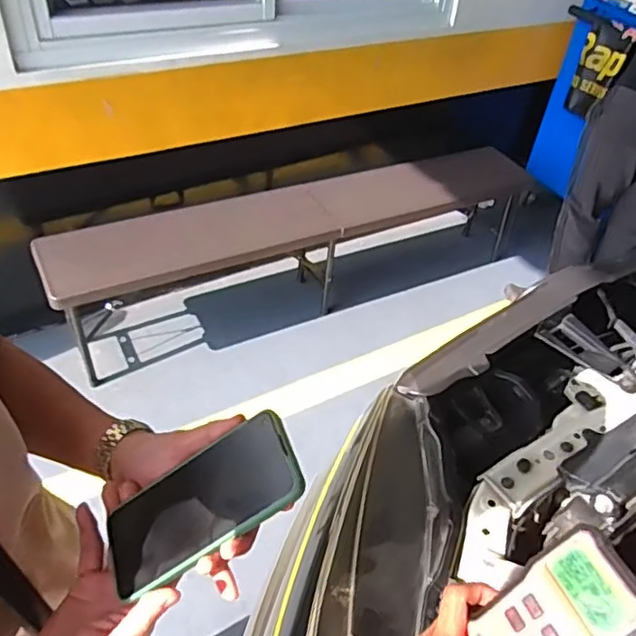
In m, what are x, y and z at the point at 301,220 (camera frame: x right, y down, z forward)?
(-0.056, -0.339, 2.103)

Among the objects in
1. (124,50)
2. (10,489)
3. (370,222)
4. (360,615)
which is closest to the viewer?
(10,489)

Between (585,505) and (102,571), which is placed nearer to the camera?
(102,571)

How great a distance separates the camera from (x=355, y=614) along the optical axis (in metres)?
0.578

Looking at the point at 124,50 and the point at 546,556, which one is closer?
the point at 546,556

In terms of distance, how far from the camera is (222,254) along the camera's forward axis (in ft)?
6.736

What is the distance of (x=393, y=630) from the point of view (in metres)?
0.567

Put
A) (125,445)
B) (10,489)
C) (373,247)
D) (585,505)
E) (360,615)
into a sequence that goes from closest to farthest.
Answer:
(10,489) → (125,445) → (360,615) → (585,505) → (373,247)

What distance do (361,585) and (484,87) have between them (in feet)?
8.437

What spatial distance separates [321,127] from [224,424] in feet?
6.843

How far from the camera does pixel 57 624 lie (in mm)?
450

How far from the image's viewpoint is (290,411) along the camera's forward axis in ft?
6.096

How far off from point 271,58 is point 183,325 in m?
0.995

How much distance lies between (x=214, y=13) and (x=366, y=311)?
1.176 meters

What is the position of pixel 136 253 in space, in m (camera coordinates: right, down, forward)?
(-0.569, -0.205, 1.923)

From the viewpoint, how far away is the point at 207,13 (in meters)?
1.913

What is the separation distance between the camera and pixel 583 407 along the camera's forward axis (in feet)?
2.762

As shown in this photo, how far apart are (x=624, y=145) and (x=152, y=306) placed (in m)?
1.730

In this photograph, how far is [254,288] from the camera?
96.05 inches

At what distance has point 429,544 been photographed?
2.169 ft

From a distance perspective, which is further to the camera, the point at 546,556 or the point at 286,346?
the point at 286,346

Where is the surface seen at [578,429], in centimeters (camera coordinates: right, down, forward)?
(34.6, 14.8, 79.5)

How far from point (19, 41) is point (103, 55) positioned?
0.243 m
